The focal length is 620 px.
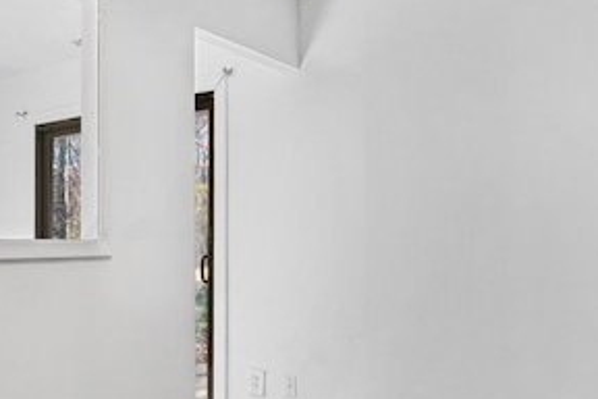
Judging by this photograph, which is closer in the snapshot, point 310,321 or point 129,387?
point 129,387

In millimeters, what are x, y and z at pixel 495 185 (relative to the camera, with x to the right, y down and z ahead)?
(774, -43, 2783)

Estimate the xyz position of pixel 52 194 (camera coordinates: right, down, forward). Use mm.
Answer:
(-850, -20, 2048)

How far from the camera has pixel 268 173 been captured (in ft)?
10.9

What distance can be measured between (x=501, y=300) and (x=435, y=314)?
0.90 ft

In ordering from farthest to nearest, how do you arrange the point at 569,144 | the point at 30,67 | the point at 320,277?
1. the point at 320,277
2. the point at 569,144
3. the point at 30,67

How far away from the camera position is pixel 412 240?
2929mm

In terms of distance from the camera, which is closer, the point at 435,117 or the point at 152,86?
the point at 152,86

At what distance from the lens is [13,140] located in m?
2.05

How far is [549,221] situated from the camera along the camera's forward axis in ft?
8.77

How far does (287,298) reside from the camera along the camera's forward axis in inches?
127

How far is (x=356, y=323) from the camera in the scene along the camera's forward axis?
3.04 m

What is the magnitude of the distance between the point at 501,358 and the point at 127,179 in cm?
169

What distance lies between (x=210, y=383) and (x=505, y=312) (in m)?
1.64

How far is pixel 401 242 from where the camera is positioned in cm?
295

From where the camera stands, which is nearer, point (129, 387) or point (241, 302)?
point (129, 387)

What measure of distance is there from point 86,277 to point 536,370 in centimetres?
182

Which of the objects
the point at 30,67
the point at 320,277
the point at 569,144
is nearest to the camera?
the point at 30,67

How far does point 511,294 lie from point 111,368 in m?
1.65

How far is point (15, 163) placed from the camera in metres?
2.00

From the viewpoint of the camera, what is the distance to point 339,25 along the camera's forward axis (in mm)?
3178

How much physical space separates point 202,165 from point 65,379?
196 cm

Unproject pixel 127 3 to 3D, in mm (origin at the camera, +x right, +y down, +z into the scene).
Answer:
(-610, -688, 2188)
